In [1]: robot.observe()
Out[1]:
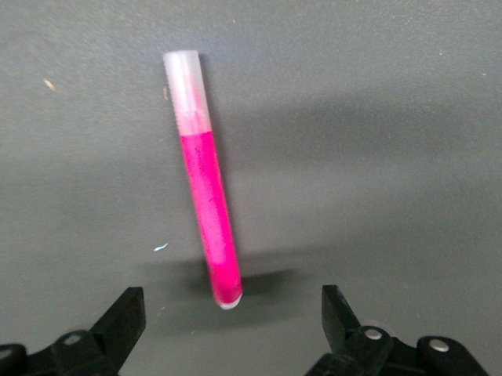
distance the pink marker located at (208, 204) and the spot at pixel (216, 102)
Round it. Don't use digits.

Two inches

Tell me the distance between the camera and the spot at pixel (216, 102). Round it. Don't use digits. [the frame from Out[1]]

Six inches

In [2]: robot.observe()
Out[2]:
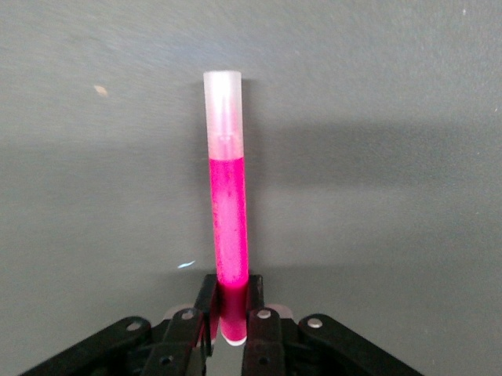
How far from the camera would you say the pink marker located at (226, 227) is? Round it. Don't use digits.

Five inches

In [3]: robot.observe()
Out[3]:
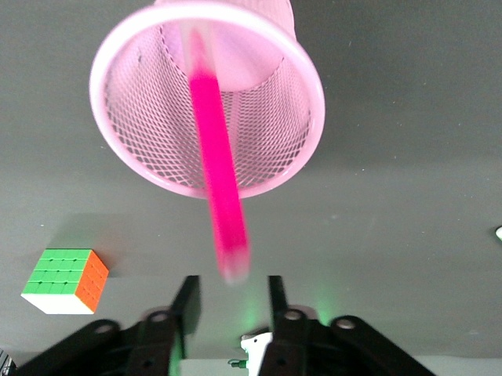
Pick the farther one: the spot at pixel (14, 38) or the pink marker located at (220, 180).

The spot at pixel (14, 38)

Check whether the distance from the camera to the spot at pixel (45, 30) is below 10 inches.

Yes

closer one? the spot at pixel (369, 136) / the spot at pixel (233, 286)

The spot at pixel (369, 136)

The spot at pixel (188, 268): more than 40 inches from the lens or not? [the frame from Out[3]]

No

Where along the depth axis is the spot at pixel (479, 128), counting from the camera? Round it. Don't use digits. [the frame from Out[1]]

Six inches

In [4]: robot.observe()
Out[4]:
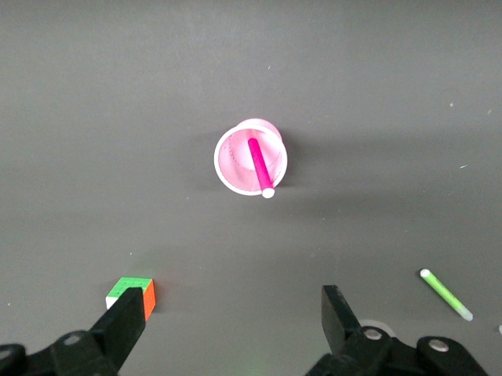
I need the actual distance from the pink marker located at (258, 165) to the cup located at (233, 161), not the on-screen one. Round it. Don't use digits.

Three inches

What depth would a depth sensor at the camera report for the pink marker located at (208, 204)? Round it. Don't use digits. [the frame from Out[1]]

Six inches

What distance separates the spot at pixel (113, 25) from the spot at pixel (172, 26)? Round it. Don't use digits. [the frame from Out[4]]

Three inches

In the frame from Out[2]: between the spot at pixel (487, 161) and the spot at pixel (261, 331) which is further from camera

The spot at pixel (487, 161)

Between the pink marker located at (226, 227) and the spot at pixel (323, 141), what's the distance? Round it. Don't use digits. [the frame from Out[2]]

Two inches

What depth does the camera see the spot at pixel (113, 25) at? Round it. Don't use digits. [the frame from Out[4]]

Seventeen inches

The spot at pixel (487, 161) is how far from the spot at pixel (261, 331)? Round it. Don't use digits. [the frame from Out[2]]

Five inches

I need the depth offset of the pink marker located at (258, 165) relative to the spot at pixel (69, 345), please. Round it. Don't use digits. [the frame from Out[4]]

Eleven inches

